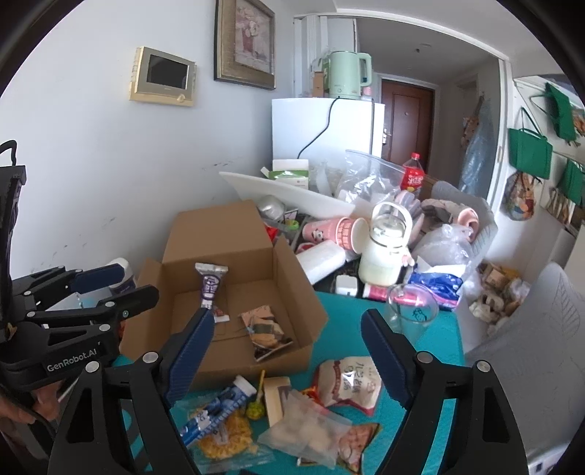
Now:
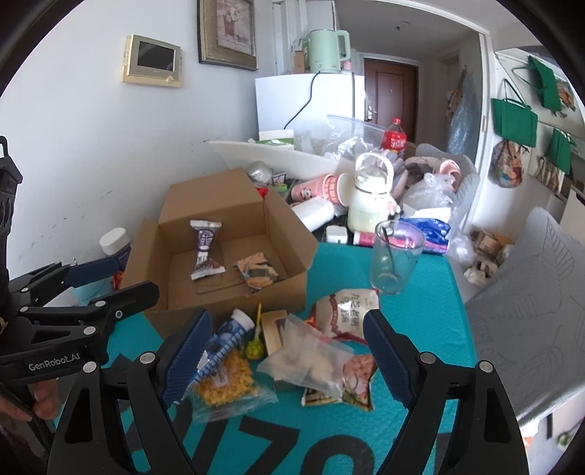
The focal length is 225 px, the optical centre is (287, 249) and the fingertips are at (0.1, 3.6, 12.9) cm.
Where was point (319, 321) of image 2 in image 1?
[321, 387]
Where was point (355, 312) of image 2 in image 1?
[358, 381]
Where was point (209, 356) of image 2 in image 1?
[211, 419]
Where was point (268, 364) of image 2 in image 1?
[269, 435]
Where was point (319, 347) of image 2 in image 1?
[319, 421]
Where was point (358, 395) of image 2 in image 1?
[350, 464]
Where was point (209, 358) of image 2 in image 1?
[211, 420]
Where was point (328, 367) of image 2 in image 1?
[325, 440]
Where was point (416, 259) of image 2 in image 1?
[426, 327]
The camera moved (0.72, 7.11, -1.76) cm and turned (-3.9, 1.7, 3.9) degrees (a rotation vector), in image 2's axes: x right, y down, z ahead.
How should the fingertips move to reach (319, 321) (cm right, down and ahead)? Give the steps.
Match in image 1: (321, 387)
Lens distortion: too large to triangulate
Depth: about 30.7 cm
Right of the camera: about 4.5 cm
Down from the camera: about 10.3 cm
Offset = (right, down, depth) - fingertips = (4.5, 10.3, 30.7) - (0.1, 3.6, 12.9) = (4.4, 6.7, 17.8) cm
Would the fingertips close on that exact spot? no
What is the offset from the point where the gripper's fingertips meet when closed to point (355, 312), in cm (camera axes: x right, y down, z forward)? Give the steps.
Match in image 1: (358, 381)
Lens distortion: too large to triangulate
Depth: about 29.5 cm
Right of the camera: about 9.5 cm
Down from the camera: about 8.7 cm
Offset = (right, down, depth) - fingertips = (9.5, 8.7, 29.5) - (0.1, 3.6, 12.9) = (9.4, 5.1, 16.6) cm
Would the fingertips close on that exact spot? no
